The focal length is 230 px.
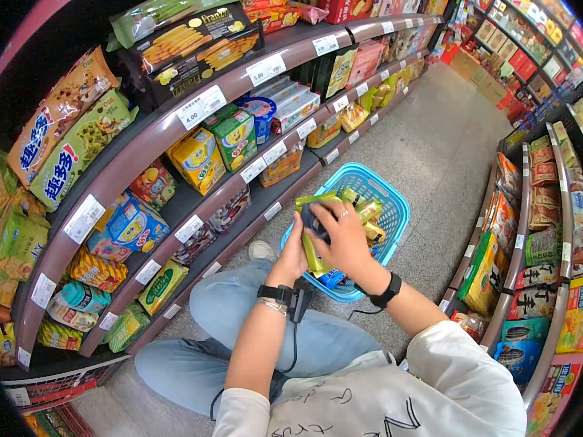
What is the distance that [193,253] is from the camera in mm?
710

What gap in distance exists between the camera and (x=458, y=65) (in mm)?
1704

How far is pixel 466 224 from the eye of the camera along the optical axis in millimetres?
1055

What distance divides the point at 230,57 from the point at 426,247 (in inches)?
43.65

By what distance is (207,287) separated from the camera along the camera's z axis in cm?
42.1

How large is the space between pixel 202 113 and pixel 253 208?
555 millimetres

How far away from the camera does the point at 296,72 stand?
623 mm

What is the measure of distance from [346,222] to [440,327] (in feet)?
0.817

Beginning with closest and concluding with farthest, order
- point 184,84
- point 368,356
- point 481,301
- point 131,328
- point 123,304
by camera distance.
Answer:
point 184,84 < point 368,356 < point 123,304 < point 131,328 < point 481,301

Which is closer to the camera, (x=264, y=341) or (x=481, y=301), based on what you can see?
(x=264, y=341)

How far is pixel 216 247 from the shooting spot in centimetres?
78.2

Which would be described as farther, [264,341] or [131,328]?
[131,328]

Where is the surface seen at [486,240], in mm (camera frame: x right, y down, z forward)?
(968, 112, 806)

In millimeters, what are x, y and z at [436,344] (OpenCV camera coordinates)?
(207, 184, 237)

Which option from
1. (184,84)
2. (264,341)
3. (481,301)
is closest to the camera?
(184,84)

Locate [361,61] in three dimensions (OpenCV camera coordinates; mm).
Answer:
(241, -554, 620)

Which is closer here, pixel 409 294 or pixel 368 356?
pixel 409 294

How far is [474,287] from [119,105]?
123.4 cm

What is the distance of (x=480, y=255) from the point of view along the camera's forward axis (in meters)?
0.775

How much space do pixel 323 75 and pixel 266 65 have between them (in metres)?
0.332

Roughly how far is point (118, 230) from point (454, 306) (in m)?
1.203

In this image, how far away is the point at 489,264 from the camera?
29.03 inches

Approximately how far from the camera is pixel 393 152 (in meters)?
1.152
